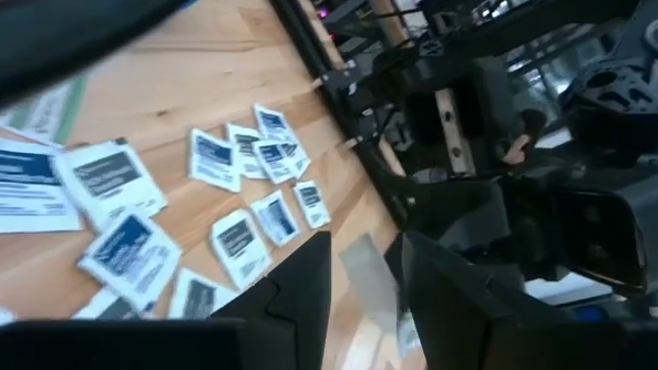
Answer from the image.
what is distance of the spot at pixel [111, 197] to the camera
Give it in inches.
approximately 8.8 inches

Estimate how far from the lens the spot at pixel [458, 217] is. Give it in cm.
approximately 17.3 centimeters

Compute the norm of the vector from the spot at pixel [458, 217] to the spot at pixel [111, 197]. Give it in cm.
approximately 20.4 centimeters

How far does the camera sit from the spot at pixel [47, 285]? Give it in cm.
approximately 18.1 centimeters

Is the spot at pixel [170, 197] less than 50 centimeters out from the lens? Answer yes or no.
yes

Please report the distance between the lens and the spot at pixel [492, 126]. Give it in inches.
approximately 7.1 inches

